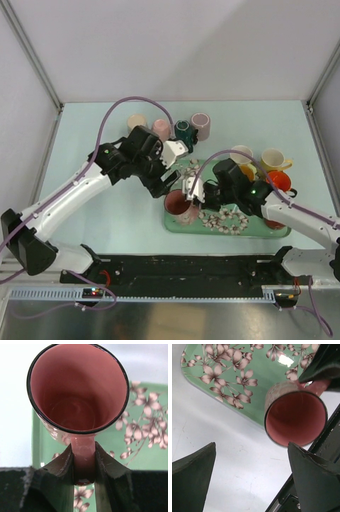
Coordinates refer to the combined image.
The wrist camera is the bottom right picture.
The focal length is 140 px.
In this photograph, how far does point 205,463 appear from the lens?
11.4cm

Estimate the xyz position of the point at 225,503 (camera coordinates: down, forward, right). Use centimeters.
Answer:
(22.1, 39.4, -9.0)

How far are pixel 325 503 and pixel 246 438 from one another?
28.5 cm

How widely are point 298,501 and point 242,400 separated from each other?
0.319 m

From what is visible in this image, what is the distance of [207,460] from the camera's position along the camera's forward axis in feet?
0.392

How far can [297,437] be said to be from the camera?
0.706ft

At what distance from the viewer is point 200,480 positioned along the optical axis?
0.103 m

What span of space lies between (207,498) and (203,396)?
28.8 centimetres

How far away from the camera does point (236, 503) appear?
0.395m

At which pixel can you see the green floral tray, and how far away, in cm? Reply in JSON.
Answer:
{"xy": [245, 375], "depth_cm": 31.5}

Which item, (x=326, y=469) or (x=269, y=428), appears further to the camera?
(x=269, y=428)

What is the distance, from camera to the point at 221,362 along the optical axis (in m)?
0.309

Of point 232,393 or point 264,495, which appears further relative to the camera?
point 264,495

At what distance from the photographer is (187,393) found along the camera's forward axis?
326mm

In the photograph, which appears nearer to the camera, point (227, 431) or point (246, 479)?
point (227, 431)

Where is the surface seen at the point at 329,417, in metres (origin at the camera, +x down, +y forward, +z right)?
(-0.026, 0.344, 0.184)

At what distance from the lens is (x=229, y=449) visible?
0.358m

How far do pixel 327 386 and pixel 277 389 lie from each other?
2.57 inches
